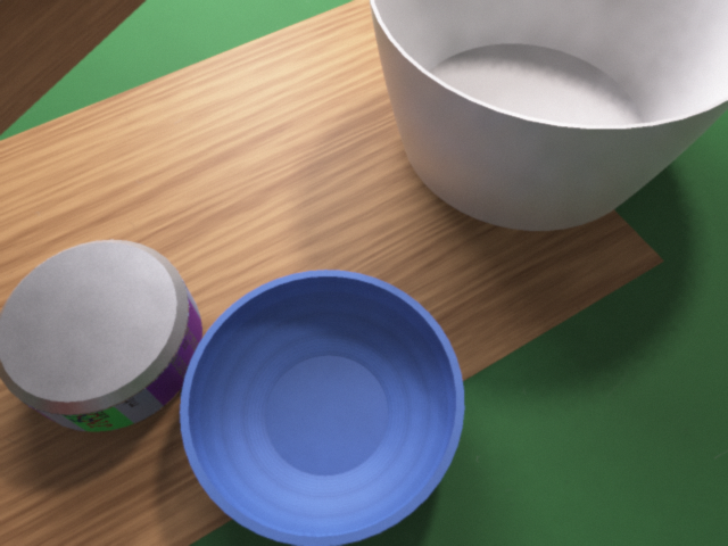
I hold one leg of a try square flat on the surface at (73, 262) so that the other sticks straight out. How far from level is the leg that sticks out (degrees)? about 90°
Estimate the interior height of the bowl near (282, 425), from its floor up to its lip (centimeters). about 2.8 centimeters
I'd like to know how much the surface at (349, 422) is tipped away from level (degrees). about 0°
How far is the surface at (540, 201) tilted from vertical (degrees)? about 12°
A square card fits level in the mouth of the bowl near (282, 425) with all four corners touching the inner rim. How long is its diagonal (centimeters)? about 11.1 centimeters
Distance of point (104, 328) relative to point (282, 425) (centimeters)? about 8.9 centimeters
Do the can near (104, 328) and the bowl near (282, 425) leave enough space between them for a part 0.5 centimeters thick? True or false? true
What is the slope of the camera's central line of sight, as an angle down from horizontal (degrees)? about 60°
